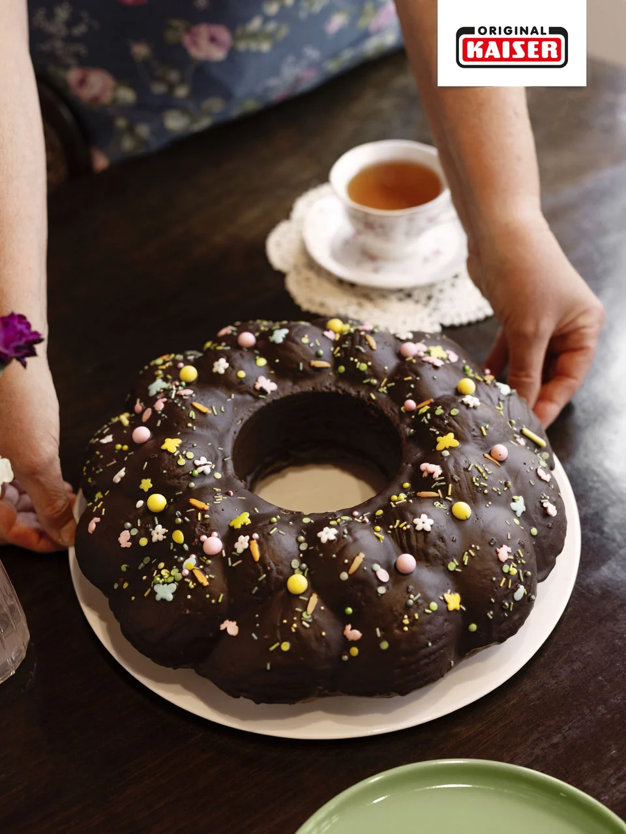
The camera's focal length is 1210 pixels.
Hey, how wide's the chocolate bundt cake? Measure in mm.
Answer: 262 mm
Hey, how wide's the teacup? Measure in mm.
Answer: 87 mm
Along its longest axis, how long is the white crochet doily? Measure in mm.
Answer: 170 mm
